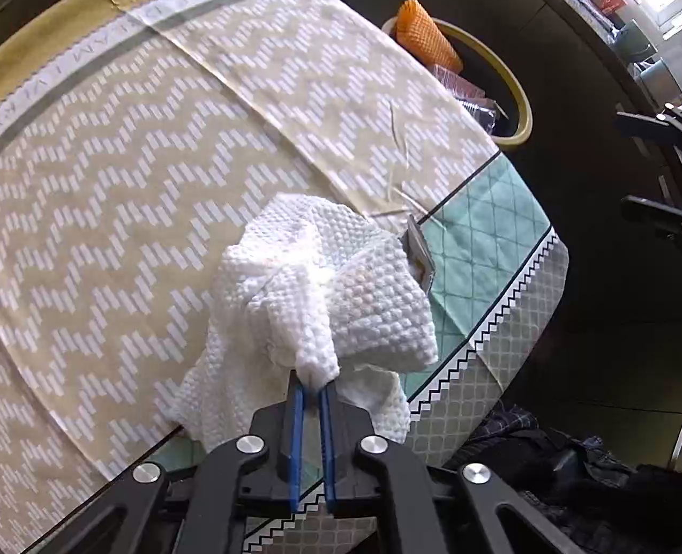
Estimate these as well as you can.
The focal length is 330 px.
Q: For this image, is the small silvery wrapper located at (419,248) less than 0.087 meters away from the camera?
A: no
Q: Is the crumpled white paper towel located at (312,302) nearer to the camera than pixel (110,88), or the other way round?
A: the crumpled white paper towel located at (312,302)
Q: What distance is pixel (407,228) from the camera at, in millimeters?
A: 219 millimeters
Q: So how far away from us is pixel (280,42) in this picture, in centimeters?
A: 22.5 centimeters
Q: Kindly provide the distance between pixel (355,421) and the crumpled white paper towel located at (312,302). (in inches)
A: 1.9 inches
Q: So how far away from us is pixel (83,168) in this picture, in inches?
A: 6.6 inches
